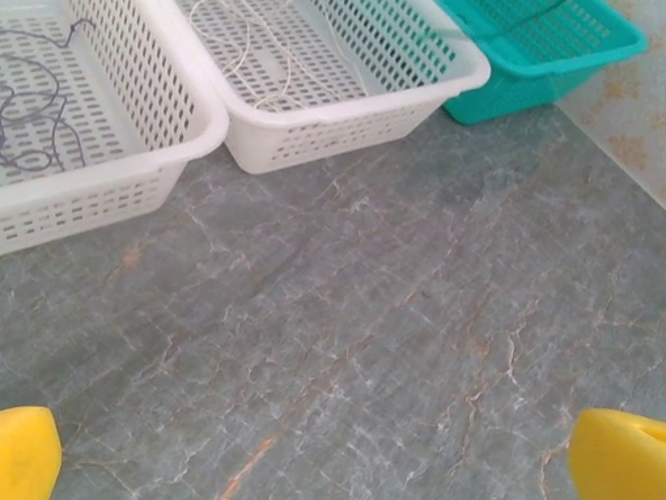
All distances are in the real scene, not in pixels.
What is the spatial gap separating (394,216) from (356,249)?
0.058 meters

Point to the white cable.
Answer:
[241,46]

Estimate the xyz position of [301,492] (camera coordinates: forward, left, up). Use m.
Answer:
(0.322, 0.020, -0.152)

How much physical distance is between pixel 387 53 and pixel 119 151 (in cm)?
29.5

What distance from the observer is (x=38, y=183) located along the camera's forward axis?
10.57 inches

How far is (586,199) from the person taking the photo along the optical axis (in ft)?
1.885

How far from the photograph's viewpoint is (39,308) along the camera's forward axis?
336mm

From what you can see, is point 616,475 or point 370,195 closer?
point 616,475

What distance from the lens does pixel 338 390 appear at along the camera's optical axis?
14.44 inches

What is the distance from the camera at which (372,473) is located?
34.2 cm

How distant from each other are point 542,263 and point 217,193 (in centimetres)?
30.9

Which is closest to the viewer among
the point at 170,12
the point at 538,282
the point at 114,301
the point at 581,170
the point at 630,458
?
the point at 630,458

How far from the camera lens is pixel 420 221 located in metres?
0.483

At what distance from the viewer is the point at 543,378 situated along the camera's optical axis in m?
0.424

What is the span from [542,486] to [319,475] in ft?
0.536

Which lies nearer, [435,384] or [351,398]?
[351,398]

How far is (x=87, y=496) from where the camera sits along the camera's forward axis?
286 millimetres

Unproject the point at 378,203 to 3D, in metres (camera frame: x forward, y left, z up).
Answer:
(0.481, -0.042, 0.043)
